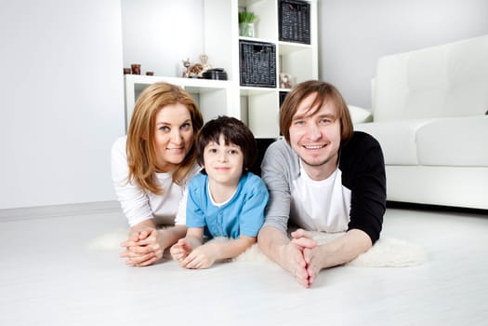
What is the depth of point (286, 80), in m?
4.004
